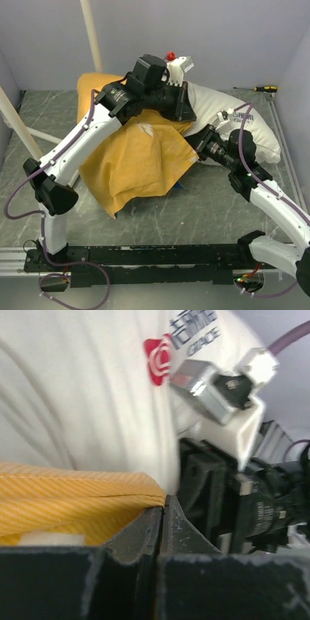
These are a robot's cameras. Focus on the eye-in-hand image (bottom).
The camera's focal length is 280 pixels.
Nearer to camera: the pillow at (34, 387), or point (149, 405)? Reply in plain English.
=> Out of the pillow at (34, 387) and point (149, 405), closest to the camera is the pillow at (34, 387).
how far away is point (222, 518) from the camera in this shot
Reply in plain English.
=> The depth of point (222, 518) is 187 mm.
Tell me the distance between the pillow at (34, 387) and point (222, 518). Reply in plain English.
=> The straight-line distance between the pillow at (34, 387) and point (222, 518) is 137 mm.
distance from camera to point (148, 492)? Reply in plain English.
=> In camera coordinates, point (148, 492) has a depth of 124 mm.
Given 300 mm, is point (203, 401) nearer the camera than that? Write 1 for yes and 0 for no.
=> 1
Checking: how far is point (276, 511) from my camera right now? Reply in plain English.
=> From the viewpoint of this photo, point (276, 511) is 205 mm away.
